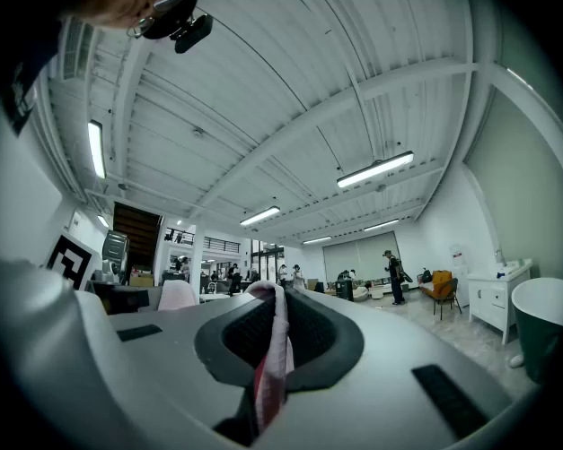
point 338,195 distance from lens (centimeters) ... 286
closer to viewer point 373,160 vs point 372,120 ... point 372,120
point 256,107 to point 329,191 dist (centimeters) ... 213
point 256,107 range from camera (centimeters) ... 119
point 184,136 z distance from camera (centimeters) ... 140
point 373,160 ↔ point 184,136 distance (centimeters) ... 266
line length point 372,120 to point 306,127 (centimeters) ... 91
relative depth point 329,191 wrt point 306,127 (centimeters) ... 150
